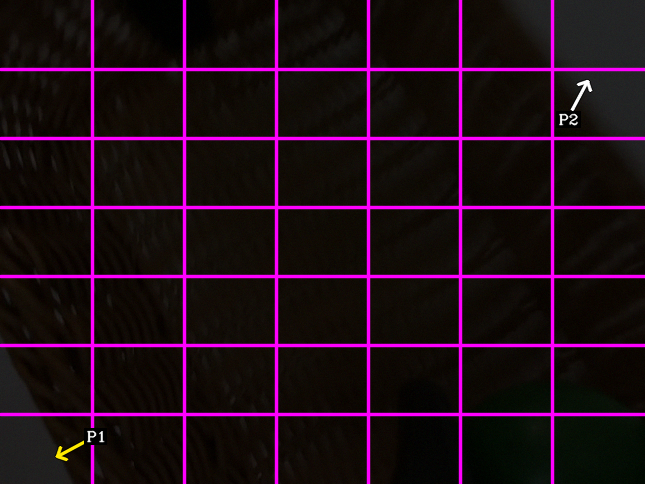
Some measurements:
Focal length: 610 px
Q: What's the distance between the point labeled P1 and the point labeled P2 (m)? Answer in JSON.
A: {"answer_m": 0.362}
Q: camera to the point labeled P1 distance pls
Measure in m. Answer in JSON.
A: {"answer_m": 0.299}
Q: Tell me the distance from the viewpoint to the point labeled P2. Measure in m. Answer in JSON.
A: {"answer_m": 0.378}
